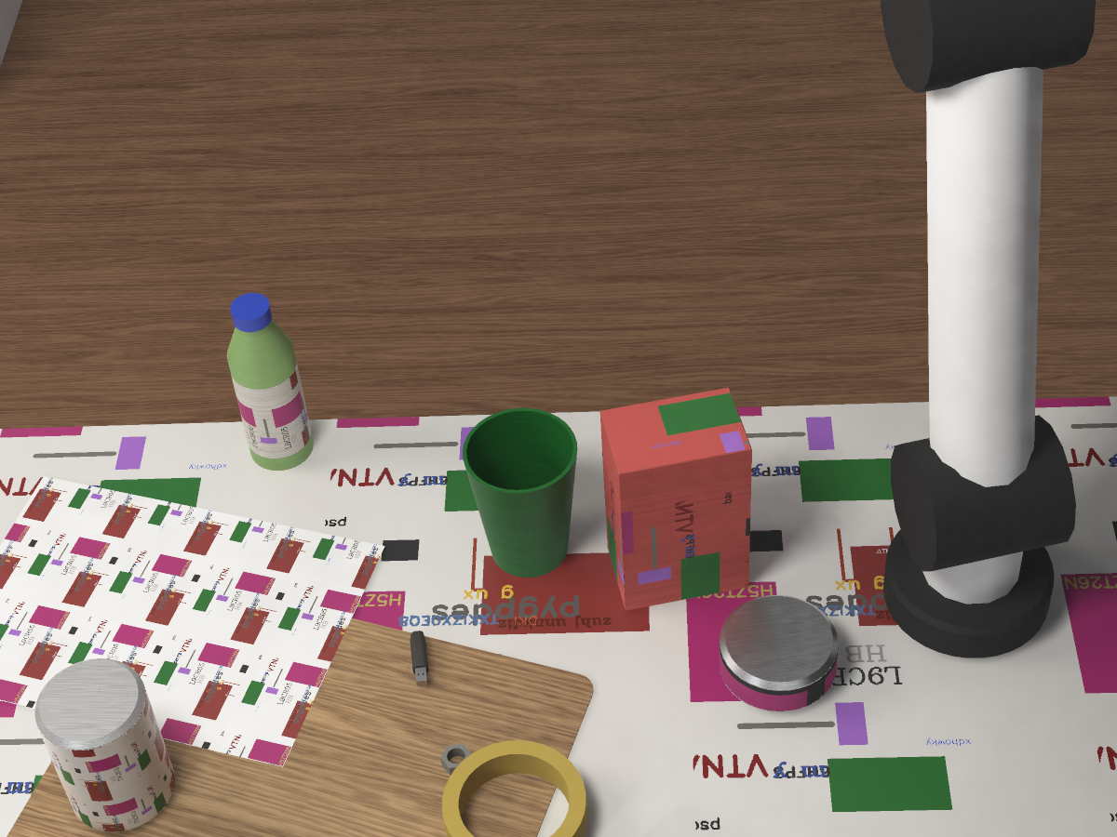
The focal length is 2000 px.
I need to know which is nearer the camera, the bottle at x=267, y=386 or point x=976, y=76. point x=976, y=76
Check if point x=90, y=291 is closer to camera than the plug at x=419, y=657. no
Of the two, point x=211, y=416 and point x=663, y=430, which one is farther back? point x=211, y=416
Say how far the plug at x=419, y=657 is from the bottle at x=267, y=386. approx. 0.25 m
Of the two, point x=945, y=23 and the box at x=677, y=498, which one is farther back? the box at x=677, y=498
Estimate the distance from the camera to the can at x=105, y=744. approx. 1.31 m
